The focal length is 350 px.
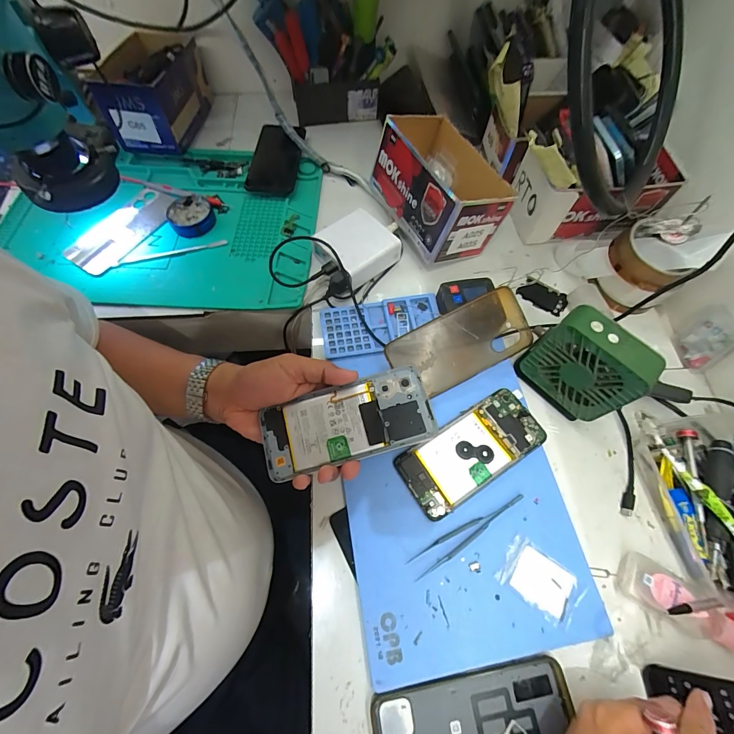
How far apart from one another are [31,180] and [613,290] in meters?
0.695

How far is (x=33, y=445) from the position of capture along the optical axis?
0.633 feet

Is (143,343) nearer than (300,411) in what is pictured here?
No

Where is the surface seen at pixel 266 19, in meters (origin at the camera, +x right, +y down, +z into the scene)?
(-0.157, -0.543, 0.543)

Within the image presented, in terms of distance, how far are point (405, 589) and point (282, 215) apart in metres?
0.506

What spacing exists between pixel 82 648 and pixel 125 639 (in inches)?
1.68

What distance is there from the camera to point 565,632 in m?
0.311

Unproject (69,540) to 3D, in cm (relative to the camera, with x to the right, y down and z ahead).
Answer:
(-17.3, 10.1, 20.2)

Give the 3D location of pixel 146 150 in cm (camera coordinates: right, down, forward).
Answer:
(-35.7, -35.1, 56.1)

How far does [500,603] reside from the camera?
318 mm

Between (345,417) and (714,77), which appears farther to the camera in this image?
(714,77)

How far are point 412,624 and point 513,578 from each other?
10.3 centimetres

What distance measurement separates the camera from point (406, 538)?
0.335 metres

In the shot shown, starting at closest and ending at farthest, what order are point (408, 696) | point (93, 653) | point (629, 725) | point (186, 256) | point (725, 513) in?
1. point (93, 653)
2. point (629, 725)
3. point (408, 696)
4. point (725, 513)
5. point (186, 256)

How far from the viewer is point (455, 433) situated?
1.223ft

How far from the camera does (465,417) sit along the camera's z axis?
383mm

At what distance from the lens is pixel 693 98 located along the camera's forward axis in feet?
1.452

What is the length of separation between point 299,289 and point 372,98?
403 mm

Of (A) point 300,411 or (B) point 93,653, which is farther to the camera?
(A) point 300,411

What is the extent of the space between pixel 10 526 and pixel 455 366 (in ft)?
1.229

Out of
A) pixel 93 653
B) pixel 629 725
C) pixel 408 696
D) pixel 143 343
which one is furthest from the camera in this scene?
pixel 143 343

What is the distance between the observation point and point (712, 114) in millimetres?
458

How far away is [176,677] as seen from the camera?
29.1cm
